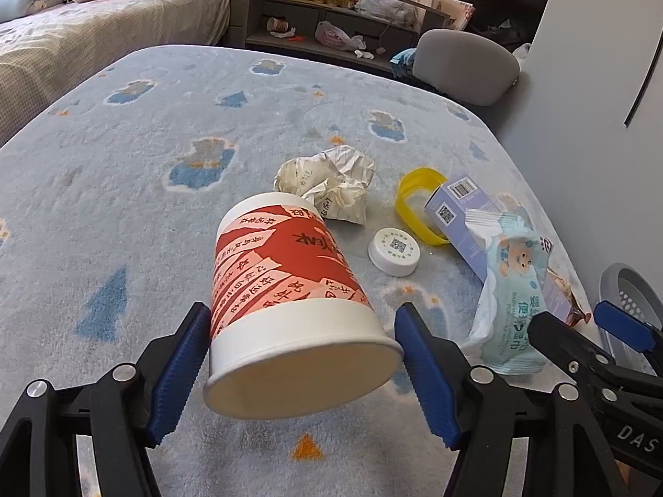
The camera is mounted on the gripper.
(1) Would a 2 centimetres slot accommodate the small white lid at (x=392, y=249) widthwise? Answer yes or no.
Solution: no
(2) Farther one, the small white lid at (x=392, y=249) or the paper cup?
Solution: the small white lid
